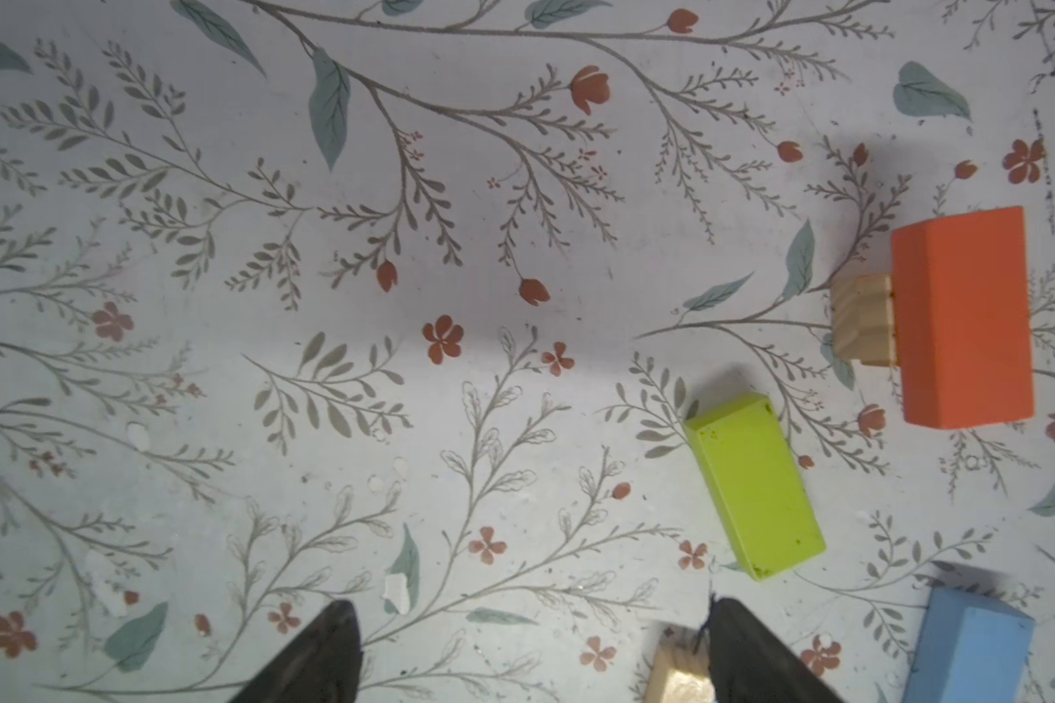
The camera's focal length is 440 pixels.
Looking through the camera, the tan block @ <678, 687> is about 17.1 centimeters away.
The real-world width of the green block @ <744, 454> is close to 3.2 centimeters.
The true length of the green block @ <744, 454>, not its pixel size, is 6.4 centimeters.
Of the orange-red block @ <959, 260> and the cube @ <977, 635>, the more remote from the camera is the cube.
End to end, the orange-red block @ <959, 260> spans about 5.8 centimeters.
